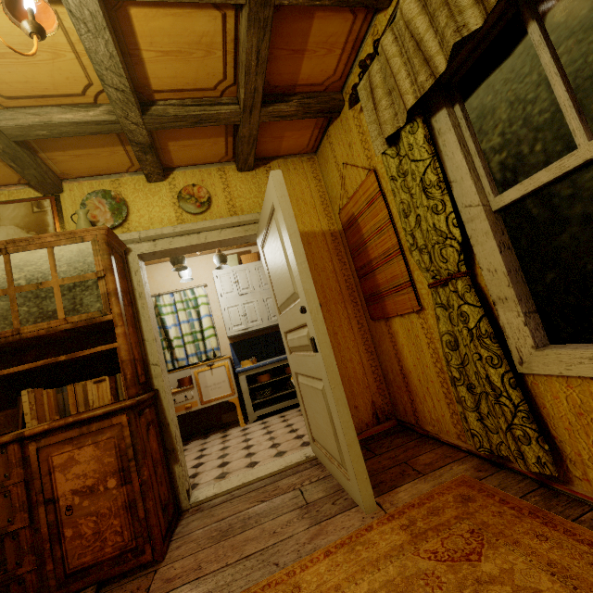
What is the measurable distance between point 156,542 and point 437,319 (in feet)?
7.12

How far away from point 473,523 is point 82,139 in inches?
135

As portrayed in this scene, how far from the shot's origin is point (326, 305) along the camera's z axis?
115 inches

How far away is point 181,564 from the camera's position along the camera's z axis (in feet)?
5.53

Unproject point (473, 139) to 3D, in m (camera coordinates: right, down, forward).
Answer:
(0.91, -0.81, 1.54)

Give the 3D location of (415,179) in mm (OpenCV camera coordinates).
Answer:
(691, -681, 1722)

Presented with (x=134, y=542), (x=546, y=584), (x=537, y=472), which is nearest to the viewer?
(x=546, y=584)

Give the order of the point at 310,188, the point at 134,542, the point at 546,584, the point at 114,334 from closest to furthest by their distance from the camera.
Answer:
the point at 546,584, the point at 134,542, the point at 114,334, the point at 310,188

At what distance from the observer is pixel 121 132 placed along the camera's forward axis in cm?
229

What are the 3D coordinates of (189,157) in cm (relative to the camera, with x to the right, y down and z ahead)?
(-100, -129, 277)

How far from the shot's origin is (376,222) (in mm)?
2371

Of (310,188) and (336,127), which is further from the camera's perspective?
(310,188)

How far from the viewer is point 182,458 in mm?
2461

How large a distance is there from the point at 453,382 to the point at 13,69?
10.3 feet

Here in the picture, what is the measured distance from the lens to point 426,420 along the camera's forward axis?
7.82 feet

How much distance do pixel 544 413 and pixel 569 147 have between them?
120cm

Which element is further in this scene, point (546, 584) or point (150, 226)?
point (150, 226)

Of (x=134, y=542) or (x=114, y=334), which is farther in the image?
(x=114, y=334)

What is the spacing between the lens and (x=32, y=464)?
1700 millimetres

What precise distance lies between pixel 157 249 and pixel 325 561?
249 centimetres

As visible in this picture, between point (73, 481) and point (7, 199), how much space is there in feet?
7.61

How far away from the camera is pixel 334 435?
188 cm

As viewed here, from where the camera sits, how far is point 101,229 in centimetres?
215
